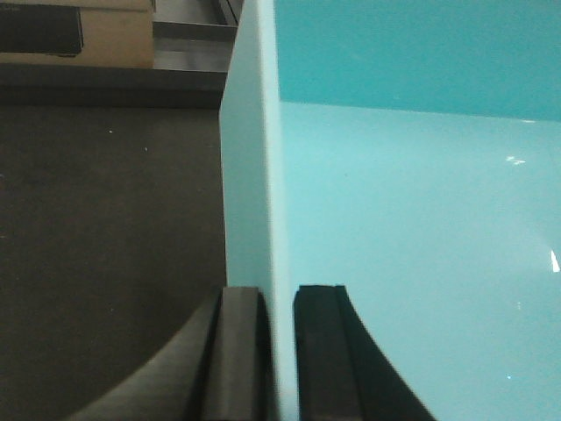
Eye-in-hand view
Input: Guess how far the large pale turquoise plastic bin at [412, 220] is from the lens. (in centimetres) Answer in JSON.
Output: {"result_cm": 22.7}
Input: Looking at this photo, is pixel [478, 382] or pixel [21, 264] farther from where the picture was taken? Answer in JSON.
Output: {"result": "pixel [21, 264]"}
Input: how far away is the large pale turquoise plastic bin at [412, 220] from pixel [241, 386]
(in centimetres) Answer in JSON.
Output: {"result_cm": 17.0}
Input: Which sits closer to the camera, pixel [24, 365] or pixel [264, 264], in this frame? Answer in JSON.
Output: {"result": "pixel [264, 264]"}
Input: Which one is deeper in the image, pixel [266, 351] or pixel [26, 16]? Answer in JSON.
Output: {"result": "pixel [26, 16]"}
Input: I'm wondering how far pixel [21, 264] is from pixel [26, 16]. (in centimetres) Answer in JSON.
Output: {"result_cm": 37.3}
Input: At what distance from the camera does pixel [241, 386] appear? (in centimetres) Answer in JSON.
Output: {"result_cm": 7.9}
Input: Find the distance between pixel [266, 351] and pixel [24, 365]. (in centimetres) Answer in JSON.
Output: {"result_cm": 47.1}
